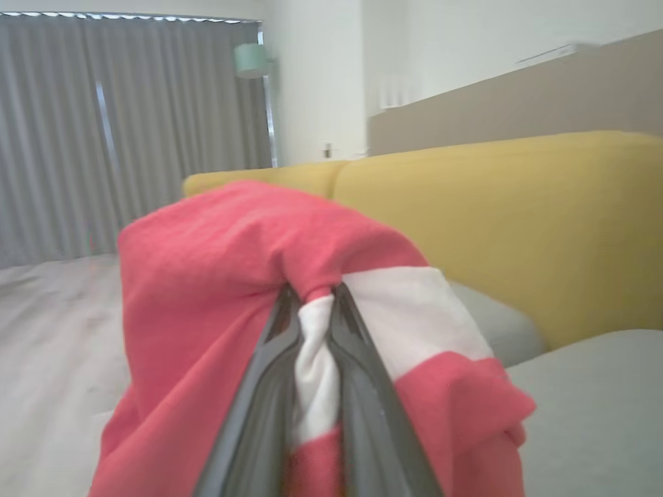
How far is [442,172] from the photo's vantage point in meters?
0.936

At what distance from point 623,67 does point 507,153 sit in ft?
1.099

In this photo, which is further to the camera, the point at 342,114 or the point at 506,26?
the point at 342,114

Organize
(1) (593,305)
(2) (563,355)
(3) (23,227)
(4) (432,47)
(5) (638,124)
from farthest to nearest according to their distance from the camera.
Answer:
(3) (23,227), (4) (432,47), (5) (638,124), (1) (593,305), (2) (563,355)

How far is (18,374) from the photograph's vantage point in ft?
3.654

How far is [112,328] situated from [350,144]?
155.3 cm

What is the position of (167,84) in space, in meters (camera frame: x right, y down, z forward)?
(-1.489, -1.493, 3.021)

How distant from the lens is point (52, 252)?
2.858 metres

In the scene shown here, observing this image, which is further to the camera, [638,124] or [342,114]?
[342,114]

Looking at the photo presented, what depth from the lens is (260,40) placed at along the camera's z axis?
129.28 inches

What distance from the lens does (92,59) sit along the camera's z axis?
2.752 meters

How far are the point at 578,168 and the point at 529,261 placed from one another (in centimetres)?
19.3

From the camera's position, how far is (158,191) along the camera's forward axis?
3142mm

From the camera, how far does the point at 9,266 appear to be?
2.731 metres

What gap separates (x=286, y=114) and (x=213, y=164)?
0.921 metres

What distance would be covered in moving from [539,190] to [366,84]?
1.314 meters

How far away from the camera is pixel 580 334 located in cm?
65.3

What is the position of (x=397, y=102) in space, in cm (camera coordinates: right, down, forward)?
(34.2, -76.4, 181.9)

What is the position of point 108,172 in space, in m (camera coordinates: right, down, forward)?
(-2.011, -0.693, 2.945)

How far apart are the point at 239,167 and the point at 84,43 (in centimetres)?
161.1

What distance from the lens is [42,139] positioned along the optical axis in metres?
2.695

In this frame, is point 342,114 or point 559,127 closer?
point 559,127

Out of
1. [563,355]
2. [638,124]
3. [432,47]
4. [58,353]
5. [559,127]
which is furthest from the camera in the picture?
[432,47]
